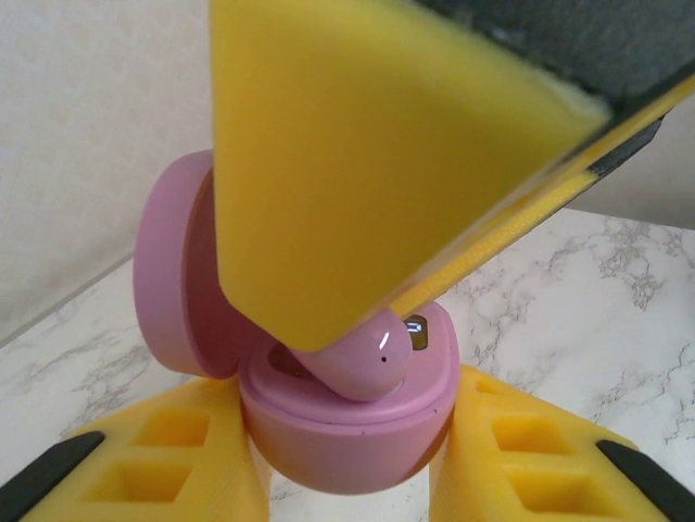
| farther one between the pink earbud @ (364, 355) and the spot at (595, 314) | the spot at (595, 314) |
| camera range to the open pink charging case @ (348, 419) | 6 centimeters |
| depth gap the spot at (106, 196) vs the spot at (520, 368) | 18 centimeters |
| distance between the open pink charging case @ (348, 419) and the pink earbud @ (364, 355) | 1 centimeter |
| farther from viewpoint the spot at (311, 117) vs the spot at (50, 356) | the spot at (50, 356) |
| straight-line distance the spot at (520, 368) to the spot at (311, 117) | 41 centimeters |
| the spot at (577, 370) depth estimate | 38 centimeters |
